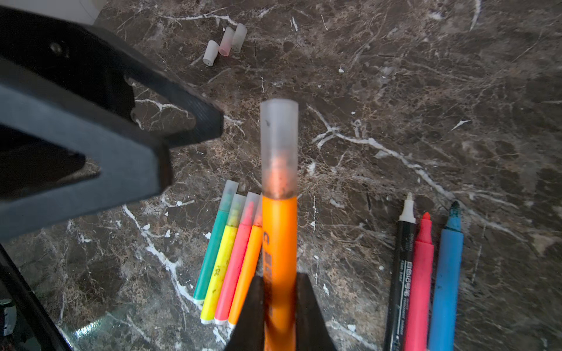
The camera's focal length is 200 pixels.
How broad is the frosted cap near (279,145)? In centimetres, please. roughly 1.5 centimetres
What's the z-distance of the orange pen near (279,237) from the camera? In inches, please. 3.1 inches from the camera.
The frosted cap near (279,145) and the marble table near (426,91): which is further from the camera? My answer is the marble table.
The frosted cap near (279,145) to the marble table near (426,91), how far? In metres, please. Approximately 0.221 metres.
